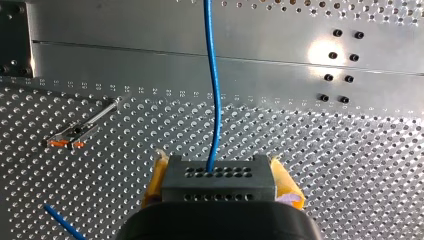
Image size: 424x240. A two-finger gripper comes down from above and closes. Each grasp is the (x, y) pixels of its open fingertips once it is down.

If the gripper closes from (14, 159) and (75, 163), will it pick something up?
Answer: No

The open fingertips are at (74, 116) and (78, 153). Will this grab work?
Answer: Yes

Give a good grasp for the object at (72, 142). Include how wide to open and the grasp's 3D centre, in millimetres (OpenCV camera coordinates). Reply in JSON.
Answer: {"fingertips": [[41, 130], [104, 135]], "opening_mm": 64, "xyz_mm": [-146, 5, 315]}

